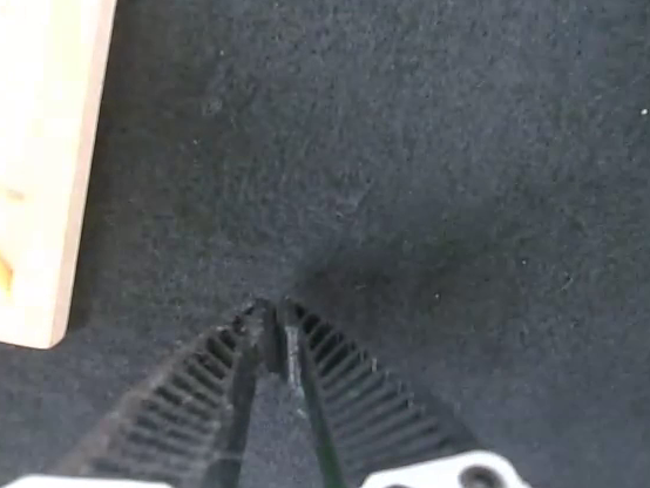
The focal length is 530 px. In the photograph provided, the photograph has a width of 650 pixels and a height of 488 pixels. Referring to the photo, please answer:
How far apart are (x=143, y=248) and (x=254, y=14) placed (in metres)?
0.06

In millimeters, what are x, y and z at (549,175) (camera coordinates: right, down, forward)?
(55, -17, 132)

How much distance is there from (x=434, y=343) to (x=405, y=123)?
5.6 cm

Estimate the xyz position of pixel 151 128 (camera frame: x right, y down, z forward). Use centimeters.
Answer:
(-4.2, -2.8, 12.8)

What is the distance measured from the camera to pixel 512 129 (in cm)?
13.0

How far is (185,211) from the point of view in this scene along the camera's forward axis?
0.431 ft

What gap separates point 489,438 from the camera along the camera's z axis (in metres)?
0.14

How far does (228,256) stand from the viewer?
0.438ft

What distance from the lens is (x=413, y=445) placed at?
0.277 feet

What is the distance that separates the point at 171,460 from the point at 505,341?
0.09 meters

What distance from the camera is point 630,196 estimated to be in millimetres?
133

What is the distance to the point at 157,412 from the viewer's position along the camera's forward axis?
0.09 meters

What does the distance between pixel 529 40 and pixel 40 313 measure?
0.439 ft

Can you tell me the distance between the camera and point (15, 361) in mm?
137

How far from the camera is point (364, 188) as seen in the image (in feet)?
0.43

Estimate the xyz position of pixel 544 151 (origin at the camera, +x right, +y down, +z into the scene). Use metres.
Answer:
(0.053, -0.022, 0.131)
